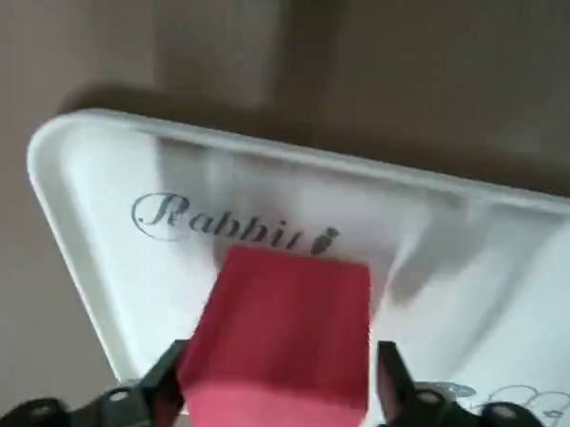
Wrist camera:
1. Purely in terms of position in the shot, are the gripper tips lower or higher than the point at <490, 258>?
lower
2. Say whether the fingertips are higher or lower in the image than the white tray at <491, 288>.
lower
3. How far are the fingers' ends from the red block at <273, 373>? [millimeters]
40mm
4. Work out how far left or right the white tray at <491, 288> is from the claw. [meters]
right: 0.086m
